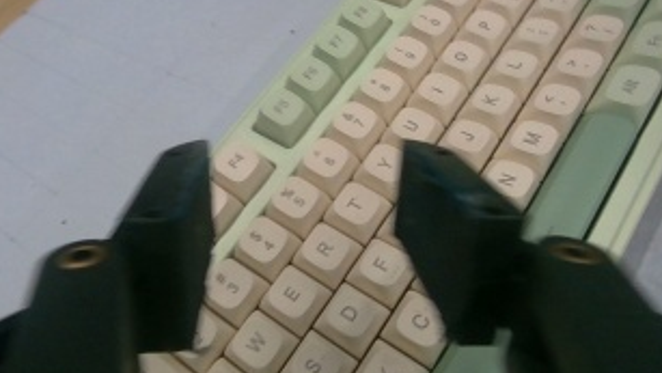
the letter keys grasp width	16mm
sensor-to-letter keys distance	154mm
